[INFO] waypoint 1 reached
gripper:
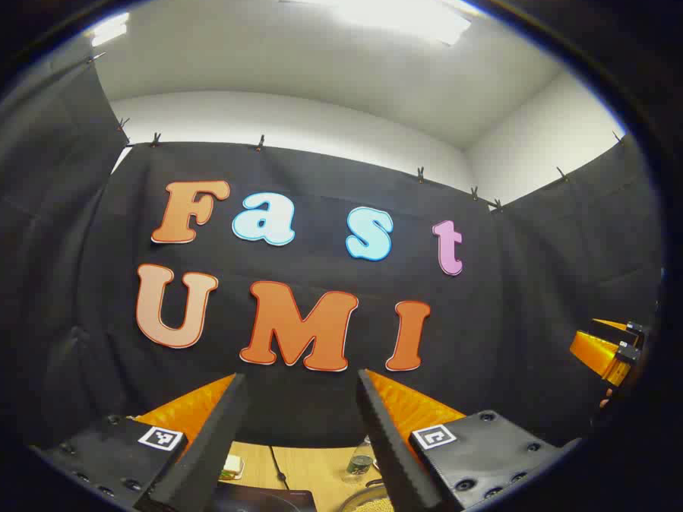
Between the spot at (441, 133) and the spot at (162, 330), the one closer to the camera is the spot at (162, 330).
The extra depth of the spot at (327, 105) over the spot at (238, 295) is 1.7m.
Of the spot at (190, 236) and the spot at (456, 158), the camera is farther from the spot at (456, 158).
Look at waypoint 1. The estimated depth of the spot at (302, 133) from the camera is 2.3m.
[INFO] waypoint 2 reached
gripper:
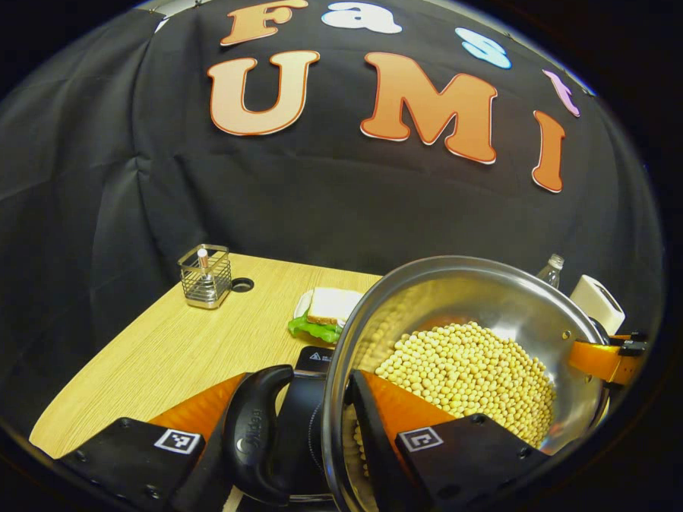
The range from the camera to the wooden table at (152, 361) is 0.3m.
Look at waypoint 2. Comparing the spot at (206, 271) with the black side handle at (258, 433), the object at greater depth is the spot at (206, 271).
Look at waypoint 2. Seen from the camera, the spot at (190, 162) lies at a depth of 0.6m.
